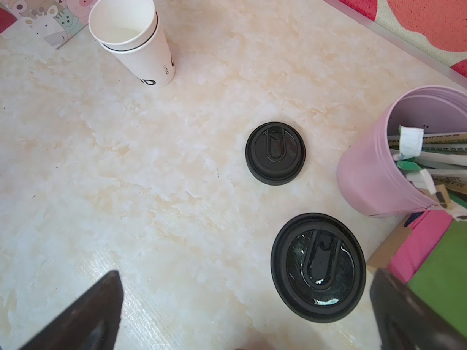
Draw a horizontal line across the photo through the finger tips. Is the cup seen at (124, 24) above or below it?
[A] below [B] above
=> B
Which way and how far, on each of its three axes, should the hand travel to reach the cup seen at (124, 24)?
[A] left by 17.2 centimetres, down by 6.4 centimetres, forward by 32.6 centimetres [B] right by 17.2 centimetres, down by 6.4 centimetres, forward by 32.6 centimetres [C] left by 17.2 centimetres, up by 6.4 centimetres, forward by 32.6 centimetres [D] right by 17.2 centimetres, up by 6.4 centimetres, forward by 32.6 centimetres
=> C
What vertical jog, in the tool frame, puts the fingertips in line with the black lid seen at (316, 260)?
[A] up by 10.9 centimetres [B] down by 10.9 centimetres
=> B
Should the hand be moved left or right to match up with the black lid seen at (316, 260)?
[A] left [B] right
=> B
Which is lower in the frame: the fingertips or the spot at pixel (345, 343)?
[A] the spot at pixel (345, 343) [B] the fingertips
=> A
